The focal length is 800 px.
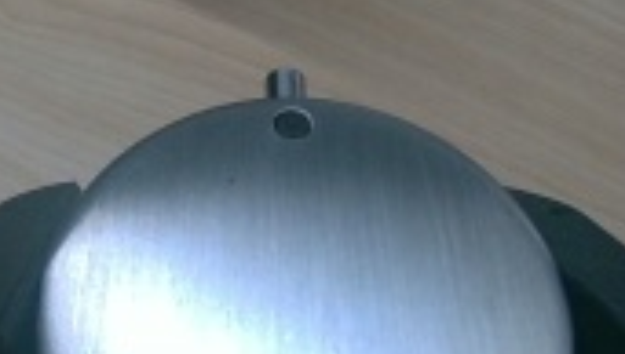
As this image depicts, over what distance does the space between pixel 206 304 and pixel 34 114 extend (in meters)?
0.199

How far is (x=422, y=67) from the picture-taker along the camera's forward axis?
0.898 ft

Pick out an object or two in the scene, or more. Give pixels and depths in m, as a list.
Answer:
- round brushed-metal lid [308,333]: 0.063 m

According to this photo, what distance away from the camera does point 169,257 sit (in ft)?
0.219

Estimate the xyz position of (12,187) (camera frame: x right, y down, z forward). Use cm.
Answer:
(-8.9, 0.3, 22.7)

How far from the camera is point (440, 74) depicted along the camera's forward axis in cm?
27.3

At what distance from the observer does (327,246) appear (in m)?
0.069

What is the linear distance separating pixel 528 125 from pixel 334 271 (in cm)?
20.8

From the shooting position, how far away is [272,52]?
0.270 m

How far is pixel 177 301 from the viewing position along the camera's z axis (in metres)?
0.064

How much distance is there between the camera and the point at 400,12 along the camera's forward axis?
28.9cm

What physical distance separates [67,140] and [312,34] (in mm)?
92

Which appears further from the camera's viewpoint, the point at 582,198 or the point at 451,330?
the point at 582,198

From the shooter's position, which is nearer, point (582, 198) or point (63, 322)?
point (63, 322)

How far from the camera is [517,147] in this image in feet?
0.845

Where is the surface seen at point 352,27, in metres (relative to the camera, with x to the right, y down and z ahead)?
(0.013, -0.052, 0.282)
